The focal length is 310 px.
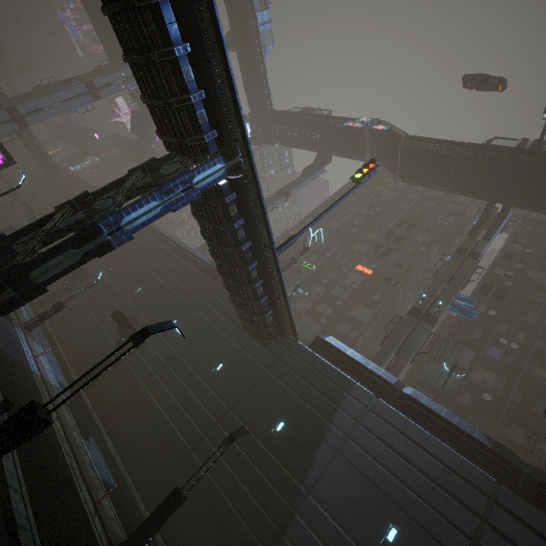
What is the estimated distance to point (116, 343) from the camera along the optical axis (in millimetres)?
21775

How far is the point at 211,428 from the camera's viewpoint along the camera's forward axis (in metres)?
17.9

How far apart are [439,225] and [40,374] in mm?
45938

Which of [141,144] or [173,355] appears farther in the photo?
[141,144]

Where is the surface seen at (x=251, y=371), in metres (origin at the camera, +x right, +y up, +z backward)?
(-1.34, -6.29, -19.74)

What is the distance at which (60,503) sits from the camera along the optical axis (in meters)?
9.94

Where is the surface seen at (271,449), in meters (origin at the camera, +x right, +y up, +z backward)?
(-0.09, -9.37, -16.53)

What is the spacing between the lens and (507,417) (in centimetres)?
2541

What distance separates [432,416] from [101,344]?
2303 cm

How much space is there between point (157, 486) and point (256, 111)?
53.2m

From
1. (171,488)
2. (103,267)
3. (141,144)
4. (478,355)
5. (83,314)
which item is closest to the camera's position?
(171,488)

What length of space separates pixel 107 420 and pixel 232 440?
1137 cm

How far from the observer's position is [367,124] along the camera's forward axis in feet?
124

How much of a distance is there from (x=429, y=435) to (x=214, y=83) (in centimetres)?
1822

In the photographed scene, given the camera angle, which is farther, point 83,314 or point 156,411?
point 83,314

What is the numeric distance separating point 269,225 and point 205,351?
1167cm

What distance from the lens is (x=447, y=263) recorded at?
2851cm

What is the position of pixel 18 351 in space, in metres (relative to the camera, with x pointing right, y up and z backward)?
(-13.26, -4.09, -16.17)

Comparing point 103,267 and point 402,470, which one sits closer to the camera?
point 402,470

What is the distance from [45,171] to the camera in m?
53.0

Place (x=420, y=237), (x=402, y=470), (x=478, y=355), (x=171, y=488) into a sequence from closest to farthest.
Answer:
(x=402, y=470), (x=171, y=488), (x=478, y=355), (x=420, y=237)

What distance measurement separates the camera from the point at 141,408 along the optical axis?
19681 mm

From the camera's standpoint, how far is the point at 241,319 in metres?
20.3
